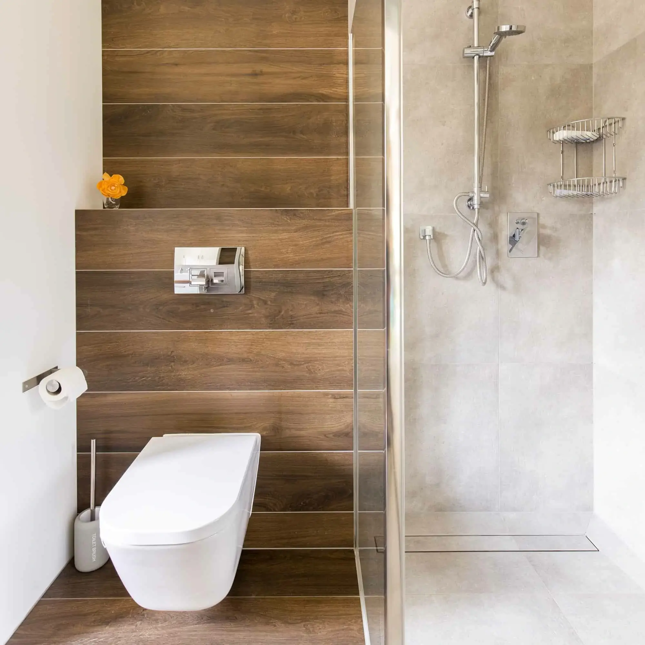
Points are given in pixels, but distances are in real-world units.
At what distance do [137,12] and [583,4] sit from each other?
5.66 feet

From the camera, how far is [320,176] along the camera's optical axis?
216 cm

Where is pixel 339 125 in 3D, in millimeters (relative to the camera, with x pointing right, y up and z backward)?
(68, 813, -2145)

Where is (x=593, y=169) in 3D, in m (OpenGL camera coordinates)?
(1.01, 0.57, -1.93)

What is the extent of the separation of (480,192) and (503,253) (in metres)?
0.27

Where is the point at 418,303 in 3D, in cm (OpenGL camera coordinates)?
(37, 7, -203)

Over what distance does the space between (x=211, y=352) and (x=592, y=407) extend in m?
1.48

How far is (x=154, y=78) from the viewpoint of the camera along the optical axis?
213cm

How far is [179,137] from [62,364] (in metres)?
1.02

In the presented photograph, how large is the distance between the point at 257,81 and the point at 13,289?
1264 millimetres

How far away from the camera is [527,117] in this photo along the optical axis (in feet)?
6.43

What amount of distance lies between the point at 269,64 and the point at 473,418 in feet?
5.41

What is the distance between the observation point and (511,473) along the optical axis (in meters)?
2.06

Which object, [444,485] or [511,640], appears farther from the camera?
[444,485]

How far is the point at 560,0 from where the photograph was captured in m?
1.92

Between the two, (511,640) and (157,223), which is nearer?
(511,640)

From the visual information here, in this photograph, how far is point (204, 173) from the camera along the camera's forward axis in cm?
216

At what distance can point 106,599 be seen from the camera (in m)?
1.65

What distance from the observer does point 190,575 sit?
1294 millimetres

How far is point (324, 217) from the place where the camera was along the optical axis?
189cm
